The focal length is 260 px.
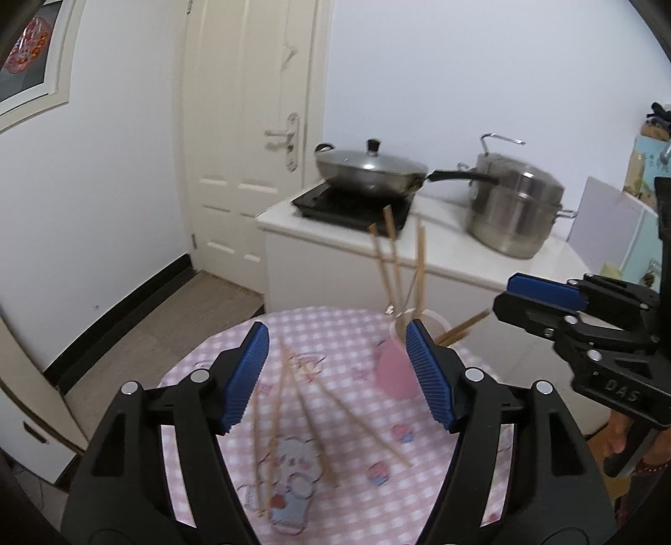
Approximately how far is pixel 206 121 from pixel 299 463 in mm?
1430

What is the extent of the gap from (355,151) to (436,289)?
47.0 cm

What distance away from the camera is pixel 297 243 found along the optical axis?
24.03 inches

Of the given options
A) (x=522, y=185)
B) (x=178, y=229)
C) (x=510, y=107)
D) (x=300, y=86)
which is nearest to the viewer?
(x=522, y=185)

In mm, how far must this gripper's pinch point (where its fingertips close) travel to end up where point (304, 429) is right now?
236

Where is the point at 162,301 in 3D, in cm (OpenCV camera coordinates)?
(-110.5, 27.0, 135.6)

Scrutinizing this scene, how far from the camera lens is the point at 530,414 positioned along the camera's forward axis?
5.3 cm

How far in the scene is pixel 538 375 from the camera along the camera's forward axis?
521 mm

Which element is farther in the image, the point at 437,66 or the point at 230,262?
the point at 230,262

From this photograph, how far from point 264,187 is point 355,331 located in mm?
942

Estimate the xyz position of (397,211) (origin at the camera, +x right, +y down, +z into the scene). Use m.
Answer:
(0.150, -0.121, 0.635)

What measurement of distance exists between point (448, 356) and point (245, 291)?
159.4 cm

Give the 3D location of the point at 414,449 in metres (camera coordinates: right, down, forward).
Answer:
(0.098, 0.243, 0.255)

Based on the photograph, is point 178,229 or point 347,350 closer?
point 347,350

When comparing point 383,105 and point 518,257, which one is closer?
point 518,257

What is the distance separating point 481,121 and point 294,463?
1022 millimetres

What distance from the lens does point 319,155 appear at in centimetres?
68.0

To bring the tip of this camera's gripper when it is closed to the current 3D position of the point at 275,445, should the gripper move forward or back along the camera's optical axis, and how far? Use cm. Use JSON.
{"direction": "forward", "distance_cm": 12.1}

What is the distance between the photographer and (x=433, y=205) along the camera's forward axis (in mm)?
845

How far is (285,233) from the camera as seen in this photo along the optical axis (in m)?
0.607

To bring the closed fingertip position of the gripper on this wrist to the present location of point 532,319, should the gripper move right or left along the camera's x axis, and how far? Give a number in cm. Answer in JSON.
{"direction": "right", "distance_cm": 10.3}

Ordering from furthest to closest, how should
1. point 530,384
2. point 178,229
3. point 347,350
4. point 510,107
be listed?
point 178,229
point 510,107
point 530,384
point 347,350

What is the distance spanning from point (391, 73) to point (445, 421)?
990mm

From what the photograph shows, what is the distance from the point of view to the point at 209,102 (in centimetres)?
103.2

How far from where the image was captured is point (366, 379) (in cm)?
35.0

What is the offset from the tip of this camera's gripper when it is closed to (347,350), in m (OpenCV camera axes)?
(0.016, 0.111, 0.265)

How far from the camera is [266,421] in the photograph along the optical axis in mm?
279
